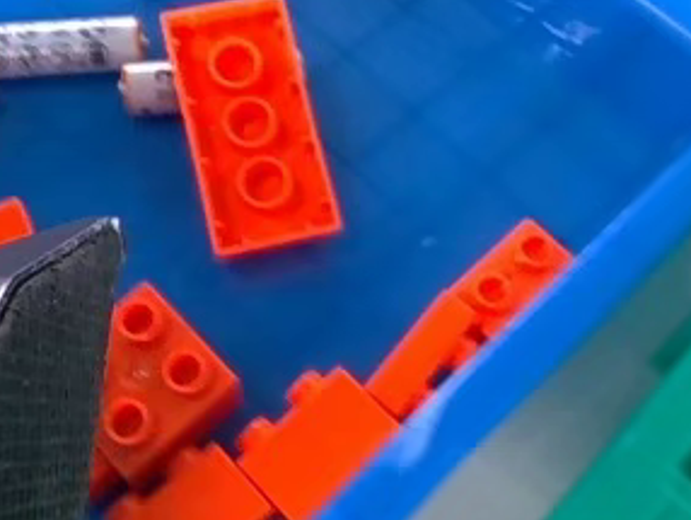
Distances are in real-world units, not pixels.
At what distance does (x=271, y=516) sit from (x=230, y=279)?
6.0cm

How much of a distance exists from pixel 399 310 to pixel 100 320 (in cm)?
13.1

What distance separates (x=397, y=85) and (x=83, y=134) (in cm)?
8.1

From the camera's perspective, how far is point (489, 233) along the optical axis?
9.04 inches

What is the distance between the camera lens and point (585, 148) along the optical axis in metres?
0.242

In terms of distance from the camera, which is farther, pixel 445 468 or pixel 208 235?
pixel 208 235

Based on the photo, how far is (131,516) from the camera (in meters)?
0.176

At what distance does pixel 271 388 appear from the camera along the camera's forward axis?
0.209 metres

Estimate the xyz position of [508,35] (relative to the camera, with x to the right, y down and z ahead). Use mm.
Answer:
(44, -61, 258)

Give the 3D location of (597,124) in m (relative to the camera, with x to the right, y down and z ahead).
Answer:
(0.065, -0.035, 0.246)

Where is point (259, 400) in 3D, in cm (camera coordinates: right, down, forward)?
(-1.9, 3.0, 20.7)

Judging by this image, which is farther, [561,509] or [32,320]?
[561,509]

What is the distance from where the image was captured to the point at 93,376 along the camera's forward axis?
90 mm

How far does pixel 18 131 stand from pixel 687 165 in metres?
0.154

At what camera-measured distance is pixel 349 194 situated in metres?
0.232

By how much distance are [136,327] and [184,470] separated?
3.2 centimetres

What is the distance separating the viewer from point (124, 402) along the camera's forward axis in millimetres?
184

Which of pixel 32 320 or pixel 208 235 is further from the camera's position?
pixel 208 235

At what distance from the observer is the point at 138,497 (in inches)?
7.15

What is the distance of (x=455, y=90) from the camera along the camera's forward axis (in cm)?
24.8

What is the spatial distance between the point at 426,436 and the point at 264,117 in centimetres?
10.1

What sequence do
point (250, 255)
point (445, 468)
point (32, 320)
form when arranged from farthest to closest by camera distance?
point (250, 255)
point (445, 468)
point (32, 320)

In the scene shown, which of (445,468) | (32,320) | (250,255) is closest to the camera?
(32,320)
